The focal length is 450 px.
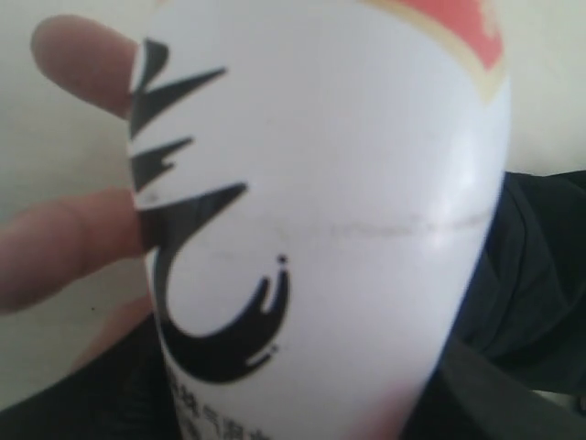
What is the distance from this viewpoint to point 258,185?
61mm

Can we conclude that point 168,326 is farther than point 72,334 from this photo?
No

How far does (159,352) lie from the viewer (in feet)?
0.270

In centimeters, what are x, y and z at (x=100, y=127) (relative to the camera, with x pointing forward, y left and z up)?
(16.0, 6.7, 2.5)

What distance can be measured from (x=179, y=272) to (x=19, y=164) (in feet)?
0.358

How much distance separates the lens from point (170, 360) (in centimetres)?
7.3

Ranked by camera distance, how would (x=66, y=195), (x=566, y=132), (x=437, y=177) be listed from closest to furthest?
(x=437, y=177)
(x=66, y=195)
(x=566, y=132)

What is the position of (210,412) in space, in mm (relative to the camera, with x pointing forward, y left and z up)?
(68, 12, -32)

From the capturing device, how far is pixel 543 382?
23.2 centimetres

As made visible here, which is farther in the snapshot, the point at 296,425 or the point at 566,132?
the point at 566,132

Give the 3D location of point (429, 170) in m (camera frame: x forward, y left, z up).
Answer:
(0.060, -0.018, 0.004)

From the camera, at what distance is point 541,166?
356 millimetres

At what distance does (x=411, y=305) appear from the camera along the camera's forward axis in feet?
0.216

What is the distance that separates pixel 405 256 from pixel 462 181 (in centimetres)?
1.3

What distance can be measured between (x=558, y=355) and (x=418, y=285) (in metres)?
0.204

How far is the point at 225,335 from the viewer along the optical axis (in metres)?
0.064

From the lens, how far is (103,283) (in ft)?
0.537

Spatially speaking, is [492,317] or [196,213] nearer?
[196,213]

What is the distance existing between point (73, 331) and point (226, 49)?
5.28 inches

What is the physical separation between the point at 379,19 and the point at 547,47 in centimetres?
36.3

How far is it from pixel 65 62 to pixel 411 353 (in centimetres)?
8.7

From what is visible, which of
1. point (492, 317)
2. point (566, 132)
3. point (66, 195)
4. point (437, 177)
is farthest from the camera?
point (566, 132)

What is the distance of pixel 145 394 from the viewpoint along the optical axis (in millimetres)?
71
